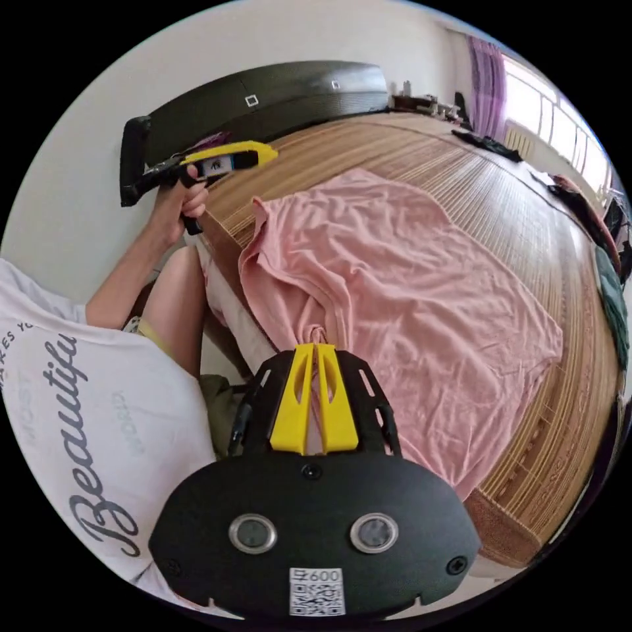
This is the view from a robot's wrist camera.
which is deeper the spot at pixel (x=247, y=176) or the spot at pixel (x=328, y=329)
Reply in plain English.
=> Of the spot at pixel (x=247, y=176) and the spot at pixel (x=328, y=329), the one with the larger depth is the spot at pixel (x=247, y=176).
From this vantage point, how far off is the spot at pixel (x=174, y=311)? Reply in plain English.
=> As far as I can tell, the spot at pixel (x=174, y=311) is 38.7 cm from the camera.
Which is at a greater distance from the camera, the spot at pixel (x=419, y=230) or the spot at pixel (x=477, y=310)? Reply in plain English.
=> Comparing how far the spot at pixel (x=419, y=230) and the spot at pixel (x=477, y=310) are from the camera, the farther is the spot at pixel (x=419, y=230).
Tell me the distance from the viewpoint to the spot at pixel (x=350, y=337). Reply in plain English.
=> The camera sees the spot at pixel (x=350, y=337) at a depth of 23.2 cm.
How far is the spot at pixel (x=419, y=230) from the spot at pixel (x=328, y=329)? Reply in plain English.
=> The spot at pixel (x=419, y=230) and the spot at pixel (x=328, y=329) sit about 24.3 cm from each other.
What distance is there between the spot at pixel (x=392, y=355) and the spot at pixel (x=477, y=310)? Reply in plain English.
=> Taking depth into account, the spot at pixel (x=392, y=355) and the spot at pixel (x=477, y=310) are 15.1 cm apart.
